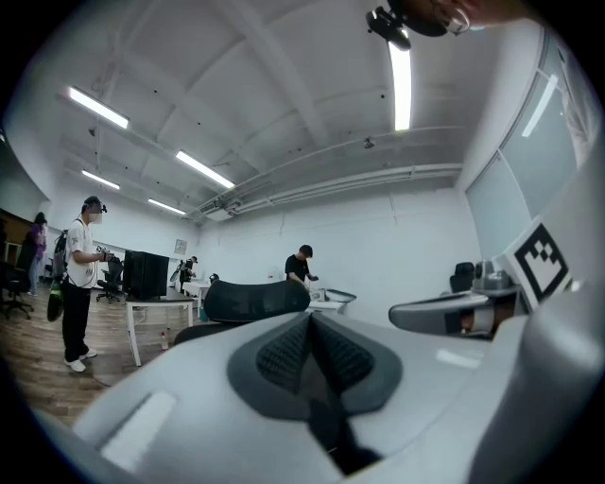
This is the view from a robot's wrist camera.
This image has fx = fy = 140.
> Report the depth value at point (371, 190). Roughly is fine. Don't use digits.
Two hundred seventy-seven centimetres
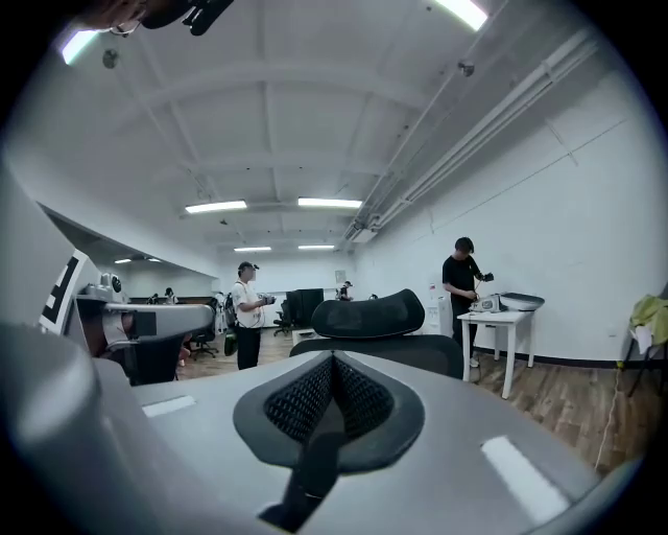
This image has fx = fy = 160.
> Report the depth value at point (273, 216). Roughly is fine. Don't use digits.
Four hundred forty-one centimetres
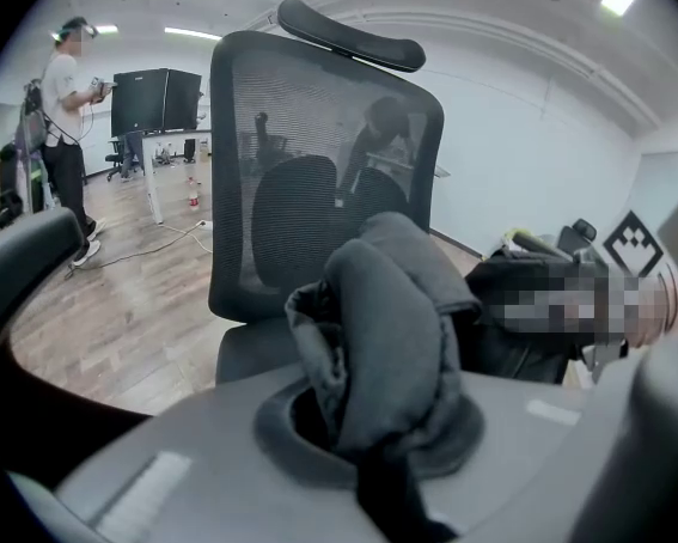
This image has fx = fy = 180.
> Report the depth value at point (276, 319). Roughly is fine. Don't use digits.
Thirty-five centimetres
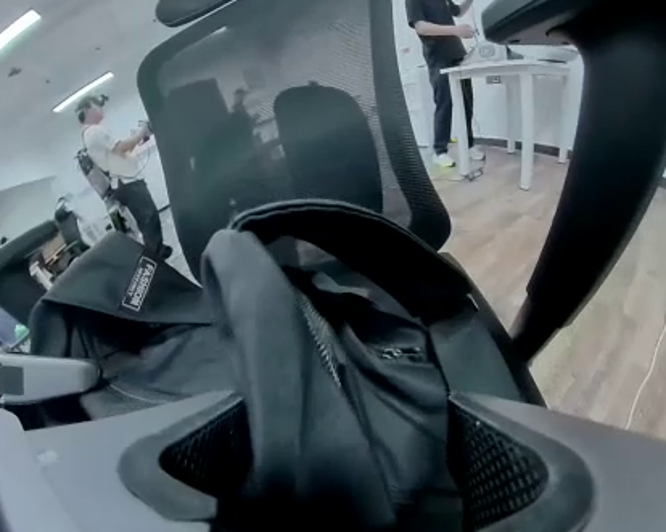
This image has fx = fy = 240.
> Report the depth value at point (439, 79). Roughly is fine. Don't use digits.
One hundred thirty-eight centimetres
